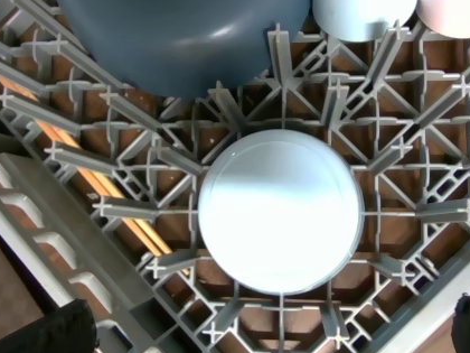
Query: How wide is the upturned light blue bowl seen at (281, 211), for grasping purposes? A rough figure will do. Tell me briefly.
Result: Around 10cm across.
